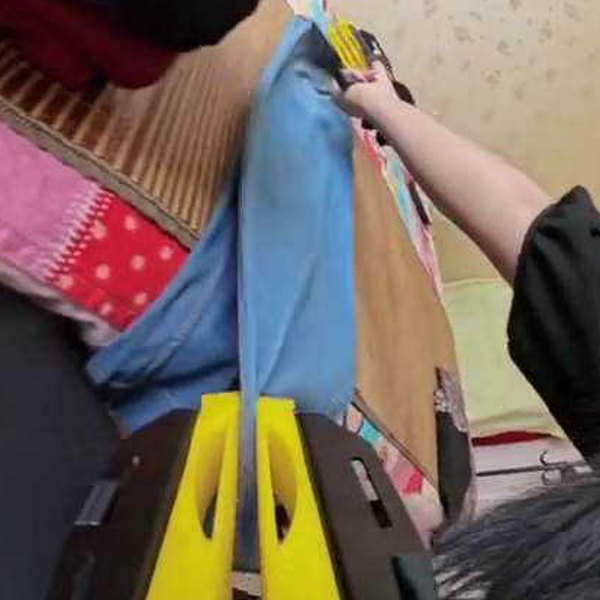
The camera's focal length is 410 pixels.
How far does the spot at pixel x=442, y=99 sit from the spot at pixel x=7, y=254, in centimetres?

~170 centimeters

Could you check if the spot at pixel x=442, y=99 is closer to the camera than 78 centimeters?

no

How much is the distance from the spot at pixel x=547, y=89 to the spot at pixel x=584, y=164, in centimetres?

~45 centimeters

Q: distance between the spot at pixel x=552, y=147 and the spot at pixel x=0, y=118, in centimetres?

~201 centimeters

Which object has the greater depth, the spot at pixel x=7, y=254 or the spot at pixel x=547, y=89?

the spot at pixel x=547, y=89

